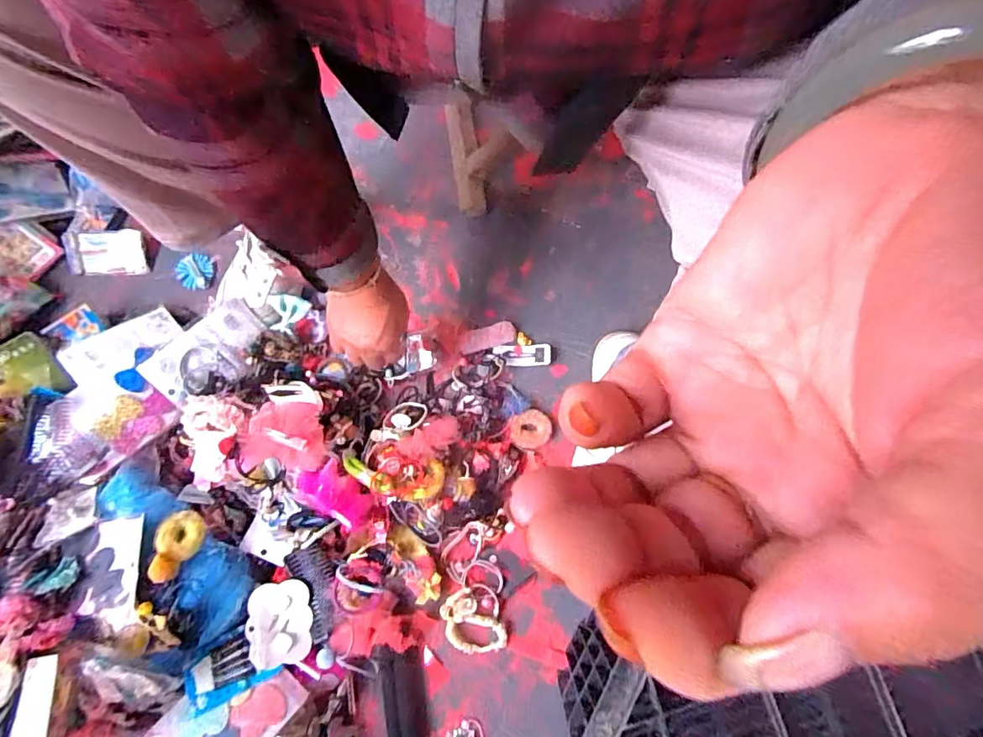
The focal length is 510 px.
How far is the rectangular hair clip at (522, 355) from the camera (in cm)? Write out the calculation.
Edge pixels: (492, 353), (552, 350)
Physical size ≈ 7.6 cm
Size in pixels = √((552 − 492)² + (353 − 350)²) = 60 px
Depth = focal length × physical size / size in pixels = 510 × 7.6 / 60 = 64.6 cm
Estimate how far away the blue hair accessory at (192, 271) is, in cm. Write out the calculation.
Edge pixels: (173, 271), (216, 271)
Physical size ≈ 5.8 cm
Size in pixels = 216 − 173 = 43 px
Depth = focal length × physical size / size in pixels = 510 × 5.8 / 43 = 68.8 cm
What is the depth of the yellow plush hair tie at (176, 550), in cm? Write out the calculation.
Edge pixels: (202, 516), (147, 578)
Physical size ≈ 8.7 cm
Size in pixels = √((202 − 147)² + (578 − 516)²) = 83 px
Depth = focal length × physical size / size in pixels = 510 × 8.7 / 83 = 53.5 cm
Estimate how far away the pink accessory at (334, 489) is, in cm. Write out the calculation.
Edge pixels: (303, 471), (360, 527)
Physical size ≈ 8.9 cm
Size in pixels = √((360 − 303)² + (527 − 471)²) = 80 px
Depth = focal length × physical size / size in pixels = 510 × 8.9 / 80 = 56.7 cm
